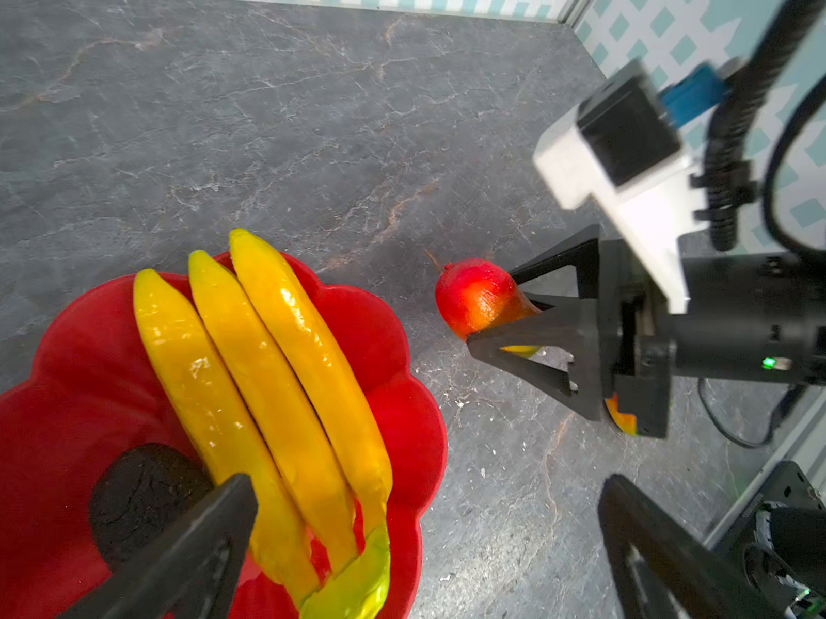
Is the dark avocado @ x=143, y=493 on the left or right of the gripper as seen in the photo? Left, judging by the image.
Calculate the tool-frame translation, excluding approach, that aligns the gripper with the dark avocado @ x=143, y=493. Move the gripper 147 millimetres to the left and 80 millimetres down.
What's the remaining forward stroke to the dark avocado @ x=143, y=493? 62 millimetres.
